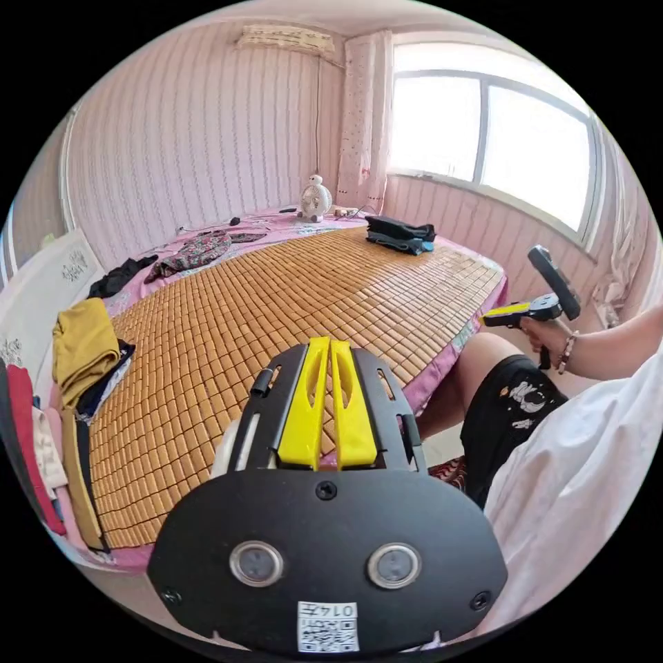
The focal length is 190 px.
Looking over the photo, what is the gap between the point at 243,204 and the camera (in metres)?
1.391

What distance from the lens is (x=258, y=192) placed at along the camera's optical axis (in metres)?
1.399

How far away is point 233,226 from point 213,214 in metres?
0.489

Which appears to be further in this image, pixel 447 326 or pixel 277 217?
pixel 277 217

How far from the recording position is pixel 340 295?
49.8cm

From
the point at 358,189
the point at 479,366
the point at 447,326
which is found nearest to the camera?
the point at 479,366

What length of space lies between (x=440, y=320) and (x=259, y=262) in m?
0.621

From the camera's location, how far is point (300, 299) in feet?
1.607

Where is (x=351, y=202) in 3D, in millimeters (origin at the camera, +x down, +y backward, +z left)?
(-1479, -1792, -184)

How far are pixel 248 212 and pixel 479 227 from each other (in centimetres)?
196.4

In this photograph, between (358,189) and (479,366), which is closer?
(479,366)

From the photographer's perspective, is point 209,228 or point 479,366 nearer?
point 479,366

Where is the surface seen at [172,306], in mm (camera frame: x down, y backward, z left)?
(-100, -467, 496)

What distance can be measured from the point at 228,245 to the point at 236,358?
2.408 feet

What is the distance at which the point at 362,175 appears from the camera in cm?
152.5

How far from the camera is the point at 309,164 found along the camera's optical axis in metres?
1.470

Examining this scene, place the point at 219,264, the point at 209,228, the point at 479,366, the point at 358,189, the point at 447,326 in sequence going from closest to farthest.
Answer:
the point at 479,366, the point at 447,326, the point at 219,264, the point at 209,228, the point at 358,189

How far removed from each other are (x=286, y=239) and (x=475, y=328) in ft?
2.773

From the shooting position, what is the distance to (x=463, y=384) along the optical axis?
0.354 meters

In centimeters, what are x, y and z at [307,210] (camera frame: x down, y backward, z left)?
(-82.2, -108.6, 17.0)

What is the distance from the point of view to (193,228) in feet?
4.001

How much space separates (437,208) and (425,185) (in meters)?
0.237

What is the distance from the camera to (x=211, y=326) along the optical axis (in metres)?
0.409
